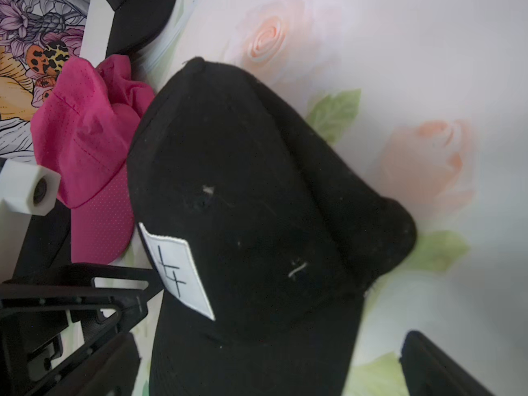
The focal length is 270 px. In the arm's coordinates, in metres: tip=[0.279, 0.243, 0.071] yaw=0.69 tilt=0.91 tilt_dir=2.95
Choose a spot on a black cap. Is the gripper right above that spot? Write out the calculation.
Black cap: pixel (269, 236)
Spot straight below the gripper: (339, 312)
Offset right in the picture ≈ -0.018 m
Offset up in the picture ≈ 0.034 m
Picture right, in the arm's axes = (cos(yaw), sin(yaw)) = (cos(0.69), sin(0.69)) = (0.771, 0.637)
Picture up, in the arm's axes = (-sin(yaw), cos(yaw)) = (-0.637, 0.771)
Move = offset right · picture right + offset up · picture up = -0.018 · (0.771, 0.637) + 0.034 · (-0.637, 0.771) = (-0.036, 0.015) m
Target = tip + move = (0.279, 0.243) + (-0.036, 0.015) = (0.243, 0.258) m
Length of the move = √((-0.036)² + 0.015²) = 0.039 m
Lined up (within 0.02 m)? 0.039 ≥ 0.02, so no
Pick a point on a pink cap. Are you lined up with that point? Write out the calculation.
Pink cap: pixel (85, 121)
Spot straight below the gripper: (339, 312)
Offset right in the picture ≈ -0.241 m
Offset up in the picture ≈ 0.142 m
Picture right, in the arm's axes = (cos(yaw), sin(yaw)) = (cos(0.69), sin(0.69)) = (0.771, 0.637)
Picture up, in the arm's axes = (-sin(yaw), cos(yaw)) = (-0.637, 0.771)
Move = offset right · picture right + offset up · picture up = -0.241 · (0.771, 0.637) + 0.142 · (-0.637, 0.771) = (-0.276, -0.044) m
Target = tip + move = (0.279, 0.243) + (-0.276, -0.044) = (0.003, 0.199) m
Length of the move = √((-0.276)² + (-0.044)²) = 0.279 m
Lined up (within 0.02 m)? 0.279 ≥ 0.02, so no
